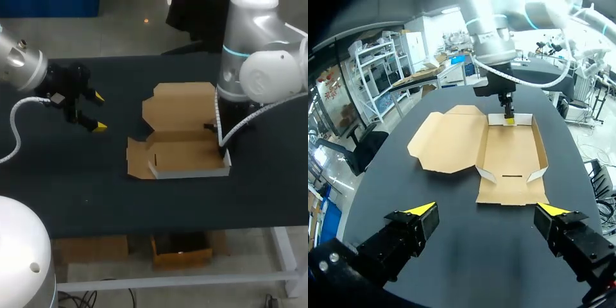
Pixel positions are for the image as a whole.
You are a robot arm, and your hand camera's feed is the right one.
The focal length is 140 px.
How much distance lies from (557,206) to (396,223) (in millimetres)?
281

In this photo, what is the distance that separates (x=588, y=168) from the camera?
85.3 centimetres

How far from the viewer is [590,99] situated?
1.16m

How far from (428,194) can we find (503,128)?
0.948ft

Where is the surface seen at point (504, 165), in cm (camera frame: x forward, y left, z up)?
(30.8, -9.9, -2.8)

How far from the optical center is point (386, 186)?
1.146 feet

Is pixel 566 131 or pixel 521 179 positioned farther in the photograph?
pixel 566 131

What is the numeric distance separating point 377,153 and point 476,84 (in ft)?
1.47

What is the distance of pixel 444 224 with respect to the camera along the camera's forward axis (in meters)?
0.25

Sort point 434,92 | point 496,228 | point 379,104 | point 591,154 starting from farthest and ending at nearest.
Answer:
point 379,104, point 591,154, point 434,92, point 496,228

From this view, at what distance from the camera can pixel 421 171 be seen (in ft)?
1.17

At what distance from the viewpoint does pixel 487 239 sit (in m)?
0.21

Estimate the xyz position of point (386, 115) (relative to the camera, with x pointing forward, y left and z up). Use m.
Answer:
(2.721, 1.799, 0.898)

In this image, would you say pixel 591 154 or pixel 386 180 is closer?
pixel 386 180

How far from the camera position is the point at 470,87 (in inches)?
28.47

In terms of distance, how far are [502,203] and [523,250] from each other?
0.339 ft

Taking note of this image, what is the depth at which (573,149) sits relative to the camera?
28.9cm
